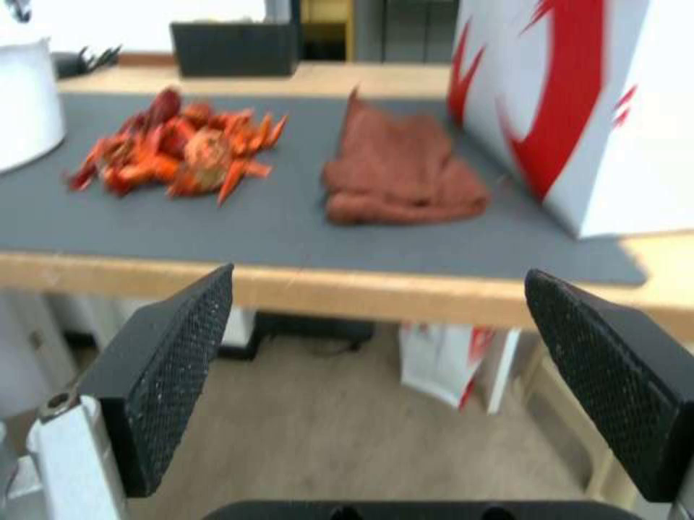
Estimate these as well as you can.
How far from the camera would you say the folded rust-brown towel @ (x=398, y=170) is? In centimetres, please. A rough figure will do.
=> Estimated at 31 cm.
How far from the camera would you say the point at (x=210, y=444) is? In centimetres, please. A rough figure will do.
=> Estimated at 94 cm.
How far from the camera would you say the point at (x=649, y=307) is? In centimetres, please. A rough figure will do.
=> Estimated at 22 cm.
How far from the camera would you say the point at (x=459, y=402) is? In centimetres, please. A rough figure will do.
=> Estimated at 98 cm.
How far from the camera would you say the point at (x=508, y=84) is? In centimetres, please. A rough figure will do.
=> Estimated at 34 cm.
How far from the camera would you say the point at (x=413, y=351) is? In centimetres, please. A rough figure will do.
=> Estimated at 100 cm.
